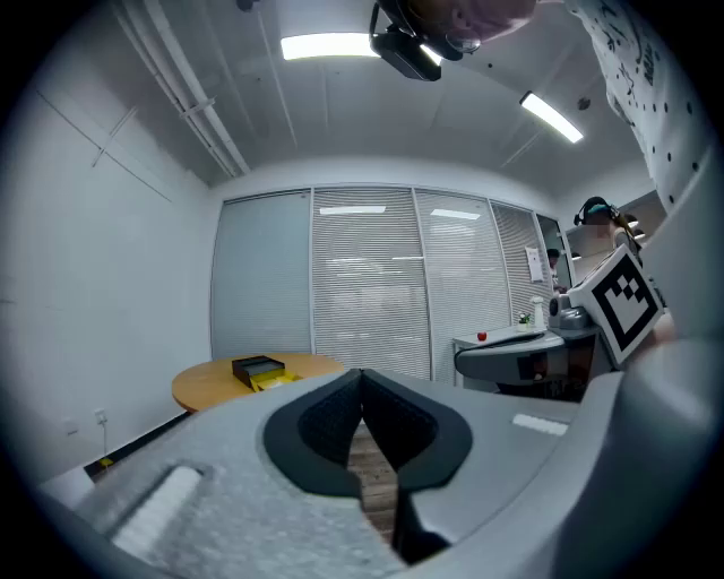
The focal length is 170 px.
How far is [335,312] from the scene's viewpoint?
1539 mm

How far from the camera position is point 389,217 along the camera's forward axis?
1.73 meters

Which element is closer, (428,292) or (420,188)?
(428,292)

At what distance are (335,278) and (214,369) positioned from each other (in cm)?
118.8

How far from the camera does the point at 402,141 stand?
1937 mm

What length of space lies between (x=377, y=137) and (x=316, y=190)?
1265 mm

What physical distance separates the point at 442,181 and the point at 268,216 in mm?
2167

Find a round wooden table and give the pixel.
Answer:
(209, 386)

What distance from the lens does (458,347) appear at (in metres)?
1.50

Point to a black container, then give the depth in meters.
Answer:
[258, 368], 0.783 meters

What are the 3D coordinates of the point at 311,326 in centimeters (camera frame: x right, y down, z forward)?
(-45.6, 34.1, 148.8)

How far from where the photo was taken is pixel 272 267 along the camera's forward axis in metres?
1.56

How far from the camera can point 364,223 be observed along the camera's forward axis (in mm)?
1698

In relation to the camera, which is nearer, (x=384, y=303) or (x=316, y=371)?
(x=316, y=371)

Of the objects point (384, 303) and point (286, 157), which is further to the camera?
point (286, 157)

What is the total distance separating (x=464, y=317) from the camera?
163.0 centimetres

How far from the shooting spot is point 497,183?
2017 millimetres

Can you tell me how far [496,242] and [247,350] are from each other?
3.08m

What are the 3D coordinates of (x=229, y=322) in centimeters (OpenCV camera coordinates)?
(-132.6, 34.3, 143.8)
